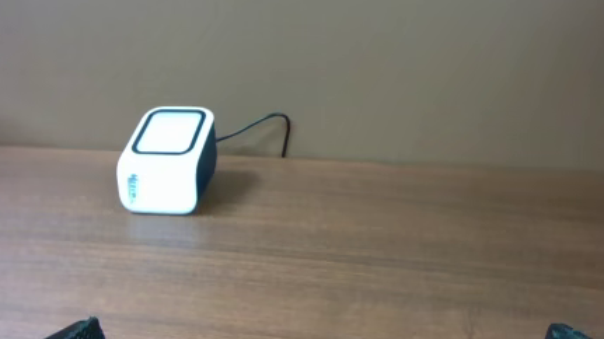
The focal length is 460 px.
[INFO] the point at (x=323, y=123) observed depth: 62.1 centimetres
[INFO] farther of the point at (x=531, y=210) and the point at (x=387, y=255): the point at (x=531, y=210)
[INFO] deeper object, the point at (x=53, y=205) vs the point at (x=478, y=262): the point at (x=53, y=205)
